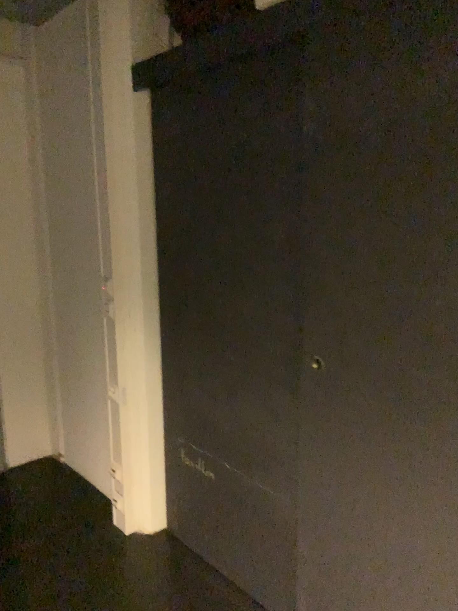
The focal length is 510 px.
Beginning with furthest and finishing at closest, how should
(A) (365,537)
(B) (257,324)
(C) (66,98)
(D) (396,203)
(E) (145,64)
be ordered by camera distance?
(C) (66,98)
(E) (145,64)
(B) (257,324)
(A) (365,537)
(D) (396,203)

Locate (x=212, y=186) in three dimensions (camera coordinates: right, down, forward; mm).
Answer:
(-59, -423, 1921)

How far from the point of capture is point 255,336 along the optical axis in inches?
72.0

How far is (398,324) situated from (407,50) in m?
0.68

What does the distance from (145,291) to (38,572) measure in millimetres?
1299

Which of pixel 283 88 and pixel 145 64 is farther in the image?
pixel 145 64

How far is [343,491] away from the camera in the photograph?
61.1 inches

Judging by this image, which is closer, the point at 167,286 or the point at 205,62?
the point at 205,62

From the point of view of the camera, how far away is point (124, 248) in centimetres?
226

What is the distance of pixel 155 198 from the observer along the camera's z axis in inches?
87.3

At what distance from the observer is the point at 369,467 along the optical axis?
57.8 inches

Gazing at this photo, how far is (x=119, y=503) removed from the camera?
2445mm

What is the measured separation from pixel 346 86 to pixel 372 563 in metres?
1.36

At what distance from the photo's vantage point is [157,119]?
7.02 feet

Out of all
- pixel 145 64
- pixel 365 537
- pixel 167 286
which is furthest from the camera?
pixel 167 286

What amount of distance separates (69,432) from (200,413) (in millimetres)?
1326

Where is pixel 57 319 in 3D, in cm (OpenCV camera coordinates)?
(-101, 12, 302)

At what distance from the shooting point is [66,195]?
275cm

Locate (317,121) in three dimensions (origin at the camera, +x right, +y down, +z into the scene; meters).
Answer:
(0.26, -0.51, 1.48)

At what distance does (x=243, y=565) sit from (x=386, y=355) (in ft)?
3.91

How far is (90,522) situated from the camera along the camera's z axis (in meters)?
2.57

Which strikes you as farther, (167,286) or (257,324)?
(167,286)

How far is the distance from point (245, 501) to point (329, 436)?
1.96 ft
